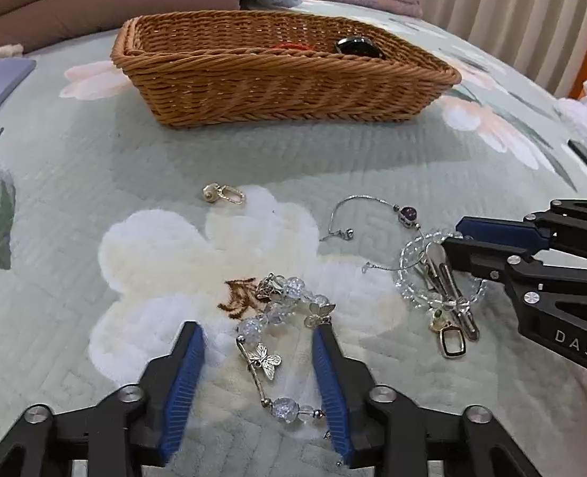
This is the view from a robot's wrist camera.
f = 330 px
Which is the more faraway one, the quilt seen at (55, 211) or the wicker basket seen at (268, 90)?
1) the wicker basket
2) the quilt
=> 1
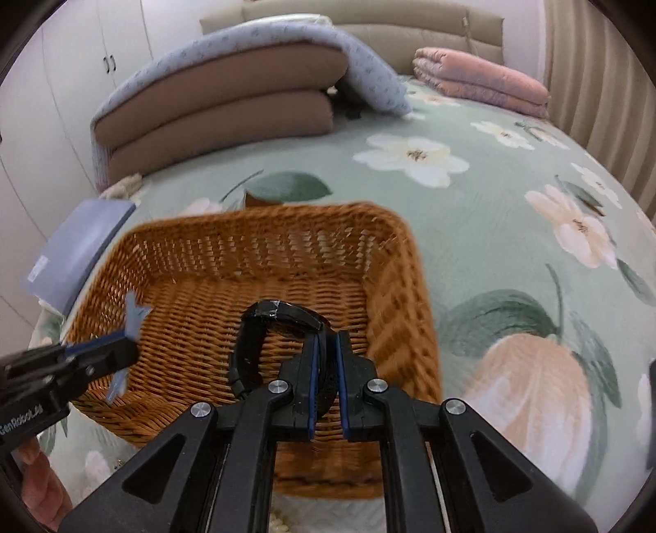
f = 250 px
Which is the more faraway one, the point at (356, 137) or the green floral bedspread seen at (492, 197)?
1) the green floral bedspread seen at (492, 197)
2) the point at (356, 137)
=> 2
